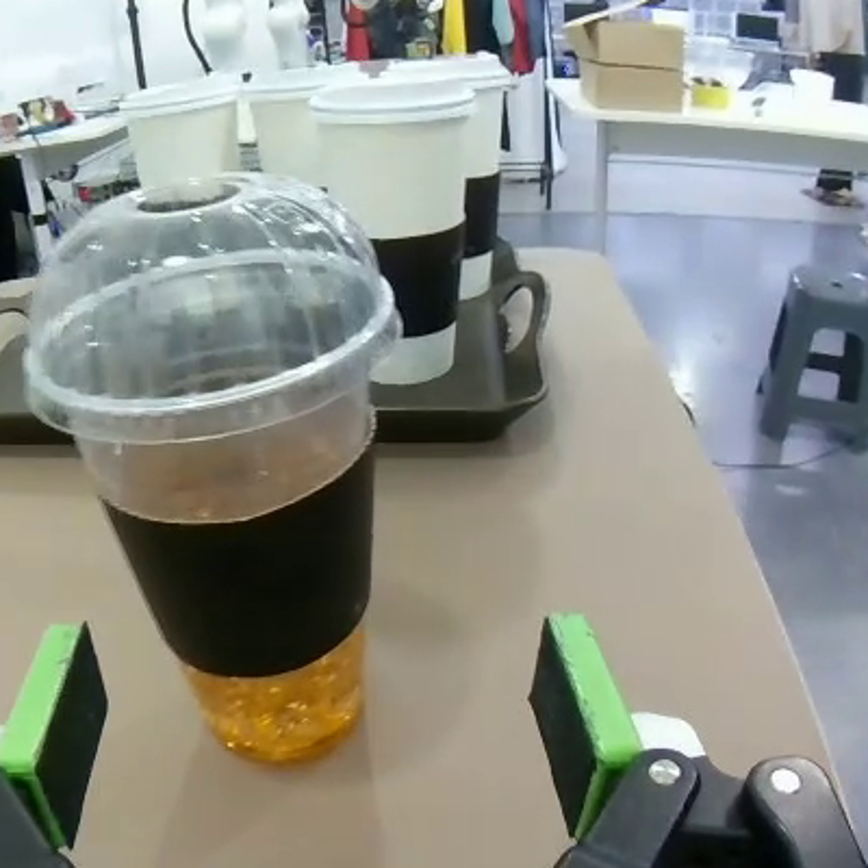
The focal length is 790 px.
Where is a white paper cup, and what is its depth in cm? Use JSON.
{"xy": [393, 135], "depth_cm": 37.1}
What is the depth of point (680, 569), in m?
0.304
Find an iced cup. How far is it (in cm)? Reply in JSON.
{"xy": [213, 320], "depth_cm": 16.2}
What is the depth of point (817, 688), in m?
1.154
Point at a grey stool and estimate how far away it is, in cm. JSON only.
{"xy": [827, 298], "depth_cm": 167.3}
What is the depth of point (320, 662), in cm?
22.0
